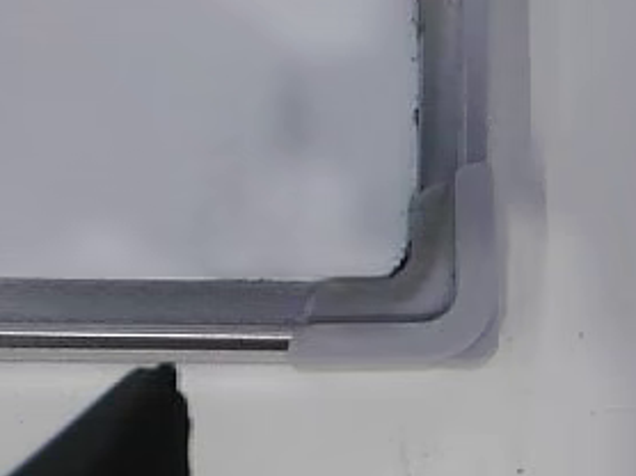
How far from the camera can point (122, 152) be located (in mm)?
284

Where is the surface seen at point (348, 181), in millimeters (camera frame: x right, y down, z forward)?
(8, -14, 278)

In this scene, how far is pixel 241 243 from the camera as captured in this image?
27.6 centimetres

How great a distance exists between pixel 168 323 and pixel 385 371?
0.172 feet

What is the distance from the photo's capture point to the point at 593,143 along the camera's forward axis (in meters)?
0.284

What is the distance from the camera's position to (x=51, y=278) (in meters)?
0.276

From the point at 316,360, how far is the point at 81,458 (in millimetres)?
161

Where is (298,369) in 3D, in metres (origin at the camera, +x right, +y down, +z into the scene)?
(-0.004, 0.032, 0.275)

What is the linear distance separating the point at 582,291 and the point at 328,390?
0.221ft

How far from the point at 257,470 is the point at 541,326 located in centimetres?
7.6

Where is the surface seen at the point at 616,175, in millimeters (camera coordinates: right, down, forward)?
(77, -16, 282)

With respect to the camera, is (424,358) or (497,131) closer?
(424,358)

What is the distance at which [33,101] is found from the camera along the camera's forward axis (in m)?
0.288

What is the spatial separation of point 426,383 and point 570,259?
1.88 inches

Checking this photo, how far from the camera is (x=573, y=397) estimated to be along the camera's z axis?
0.270 m

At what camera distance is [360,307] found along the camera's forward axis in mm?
264

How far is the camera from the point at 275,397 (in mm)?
274

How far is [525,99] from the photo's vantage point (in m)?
0.288

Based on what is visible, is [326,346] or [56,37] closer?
[326,346]

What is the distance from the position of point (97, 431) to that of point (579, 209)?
0.198m
